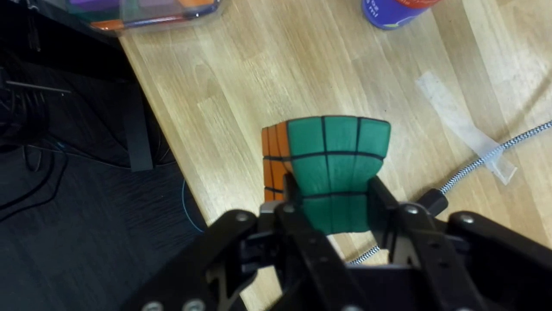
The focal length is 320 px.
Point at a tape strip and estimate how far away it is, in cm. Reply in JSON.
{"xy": [459, 122], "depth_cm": 29.3}
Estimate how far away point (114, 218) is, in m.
1.026
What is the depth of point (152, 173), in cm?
100.6
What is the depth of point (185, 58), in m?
0.274
